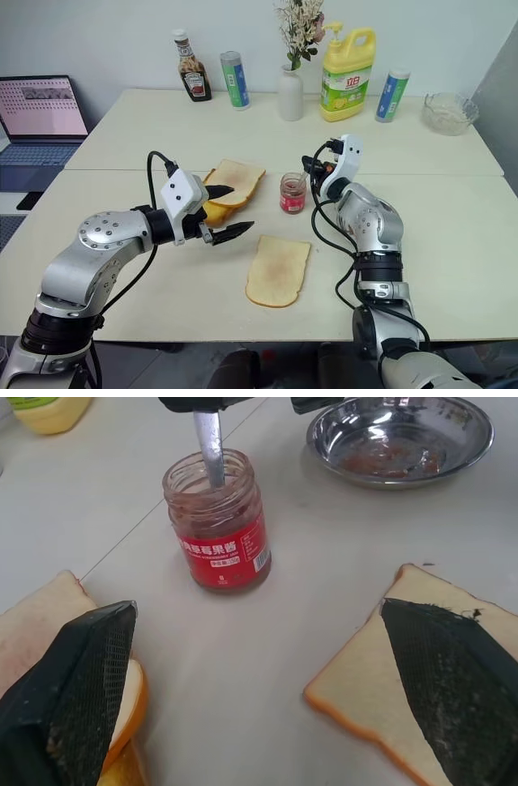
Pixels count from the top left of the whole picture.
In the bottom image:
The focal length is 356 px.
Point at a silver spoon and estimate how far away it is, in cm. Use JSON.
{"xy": [210, 448], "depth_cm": 19.8}
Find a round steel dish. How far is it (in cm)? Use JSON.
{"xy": [401, 433], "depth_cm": 31.9}
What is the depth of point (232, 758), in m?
0.180
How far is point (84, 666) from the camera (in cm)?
6.7
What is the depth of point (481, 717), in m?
0.063
